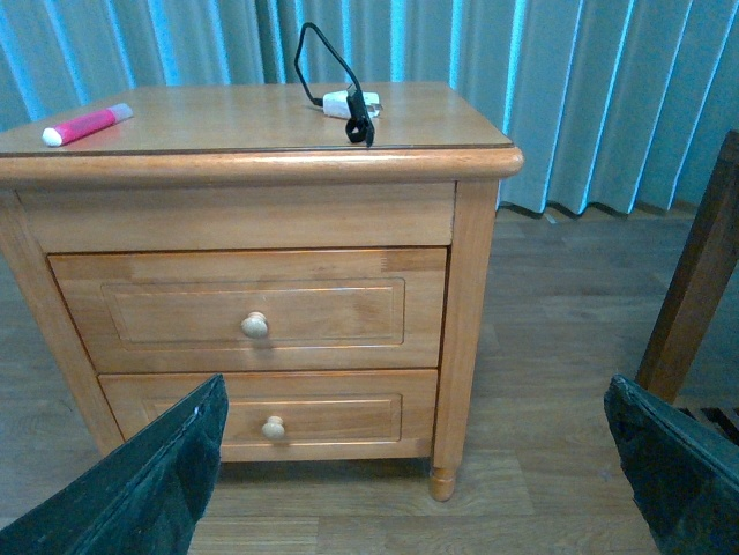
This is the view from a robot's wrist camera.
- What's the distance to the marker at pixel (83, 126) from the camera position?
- Around 16.0 inches
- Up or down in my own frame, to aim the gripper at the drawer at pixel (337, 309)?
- Down
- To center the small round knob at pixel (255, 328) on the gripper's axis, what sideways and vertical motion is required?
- Left 4.7 inches, then down 7.4 inches
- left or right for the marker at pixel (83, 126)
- Left
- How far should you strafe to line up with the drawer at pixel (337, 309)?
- Left 1.6 inches
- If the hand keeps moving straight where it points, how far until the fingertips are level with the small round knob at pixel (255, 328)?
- Around 11.1 inches
